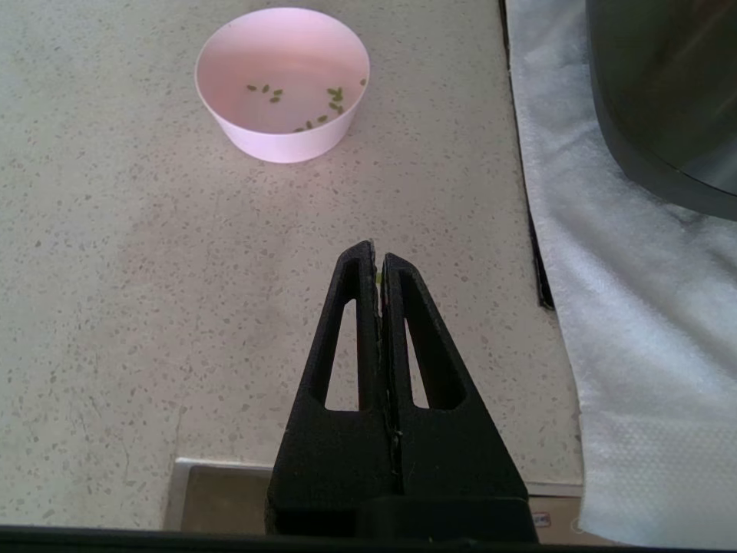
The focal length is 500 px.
[request] Estimate the distance between the camera and point 19,268. [centimeters]
[reply] Approx. 31.2 cm.
[request] From where the camera sits, does point 688,71 lie nearer than point 338,107? Answer yes or no.
[reply] Yes.
[request] What's the distance from my viewpoint to point 691,296 in centimeters?
[reply] Approx. 33.3 cm.
[request] Along the viewing direction, how far away is point 585,131 in centimeters?
[reply] Approx. 38.6 cm.
[request] For the log: distance between point 585,131 and point 338,107 in centimeters?
[reply] Approx. 18.4 cm.
